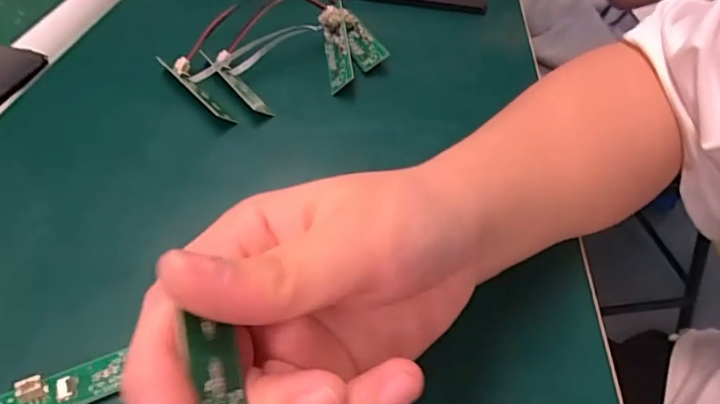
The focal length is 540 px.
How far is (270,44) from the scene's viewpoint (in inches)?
15.04

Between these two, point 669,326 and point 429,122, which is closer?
point 429,122

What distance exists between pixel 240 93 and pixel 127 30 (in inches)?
6.00

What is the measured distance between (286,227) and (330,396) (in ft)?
0.161

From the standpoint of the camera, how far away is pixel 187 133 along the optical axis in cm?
32.9

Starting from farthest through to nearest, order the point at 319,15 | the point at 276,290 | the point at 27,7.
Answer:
1. the point at 27,7
2. the point at 319,15
3. the point at 276,290

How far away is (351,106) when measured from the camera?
0.361m

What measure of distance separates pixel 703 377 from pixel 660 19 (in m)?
0.229

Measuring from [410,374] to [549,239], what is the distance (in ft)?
0.411

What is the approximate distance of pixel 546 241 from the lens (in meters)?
0.242

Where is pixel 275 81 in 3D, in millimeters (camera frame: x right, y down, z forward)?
(-58, -83, 370)

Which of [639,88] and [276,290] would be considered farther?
[639,88]

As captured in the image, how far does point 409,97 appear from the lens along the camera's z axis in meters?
0.370

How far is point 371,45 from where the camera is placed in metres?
0.398

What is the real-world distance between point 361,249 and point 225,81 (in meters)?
0.253

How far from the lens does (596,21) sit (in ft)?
2.387

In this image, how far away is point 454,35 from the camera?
1.444ft

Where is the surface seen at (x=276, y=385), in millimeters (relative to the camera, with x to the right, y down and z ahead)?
(-20, 45, 135)

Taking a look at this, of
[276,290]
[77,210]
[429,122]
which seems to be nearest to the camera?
[276,290]

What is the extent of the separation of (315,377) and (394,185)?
0.062 m

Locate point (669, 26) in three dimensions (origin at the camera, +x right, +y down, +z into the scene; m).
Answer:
(0.175, -0.099, 0.293)

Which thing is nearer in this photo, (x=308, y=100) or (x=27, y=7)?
(x=308, y=100)

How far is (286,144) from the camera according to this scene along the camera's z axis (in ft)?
1.094
